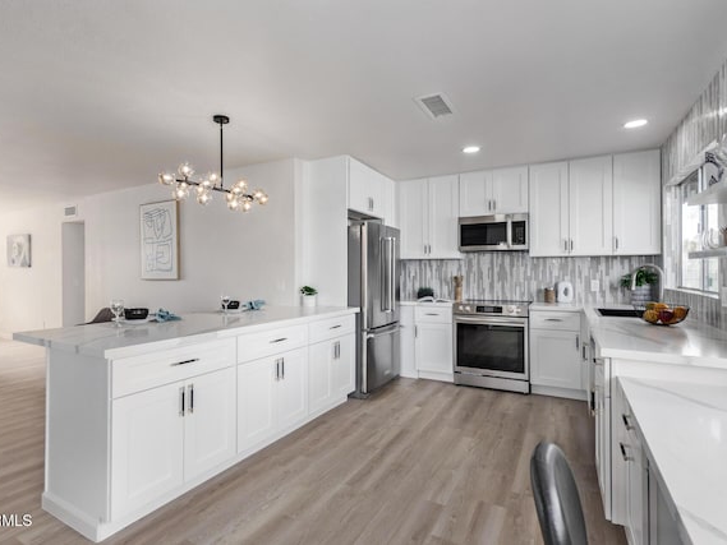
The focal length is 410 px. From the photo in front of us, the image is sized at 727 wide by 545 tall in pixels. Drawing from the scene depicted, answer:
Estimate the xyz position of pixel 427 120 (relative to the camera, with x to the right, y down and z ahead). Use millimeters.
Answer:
(483, -1159, 3131)

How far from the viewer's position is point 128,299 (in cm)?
546

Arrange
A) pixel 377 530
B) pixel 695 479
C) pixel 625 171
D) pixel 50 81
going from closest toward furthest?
pixel 695 479, pixel 377 530, pixel 50 81, pixel 625 171

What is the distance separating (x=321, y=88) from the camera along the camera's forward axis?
2574mm

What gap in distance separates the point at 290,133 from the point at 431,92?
128 centimetres

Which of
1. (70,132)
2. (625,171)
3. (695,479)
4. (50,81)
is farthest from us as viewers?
(625,171)

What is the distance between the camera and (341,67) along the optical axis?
230 centimetres

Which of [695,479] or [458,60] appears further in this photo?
[458,60]

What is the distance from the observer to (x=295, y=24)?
75.0 inches

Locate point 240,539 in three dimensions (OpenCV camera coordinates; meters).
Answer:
(-0.57, 1.25, 1.89)

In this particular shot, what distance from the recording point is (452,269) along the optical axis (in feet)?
16.7

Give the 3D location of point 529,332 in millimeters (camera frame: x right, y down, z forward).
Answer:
(1655, 600, 4141)

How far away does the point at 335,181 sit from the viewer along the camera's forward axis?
410 cm

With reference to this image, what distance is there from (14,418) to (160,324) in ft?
6.55

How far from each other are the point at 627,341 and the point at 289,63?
229 centimetres

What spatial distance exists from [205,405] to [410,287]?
3462 millimetres

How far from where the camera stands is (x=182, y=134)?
133 inches

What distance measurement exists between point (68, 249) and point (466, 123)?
6.57 meters

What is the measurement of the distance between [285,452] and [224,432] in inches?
21.2

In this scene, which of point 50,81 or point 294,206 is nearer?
point 50,81

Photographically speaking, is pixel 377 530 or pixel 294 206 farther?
pixel 294 206

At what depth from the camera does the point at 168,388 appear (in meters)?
2.09

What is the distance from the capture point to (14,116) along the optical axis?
115 inches
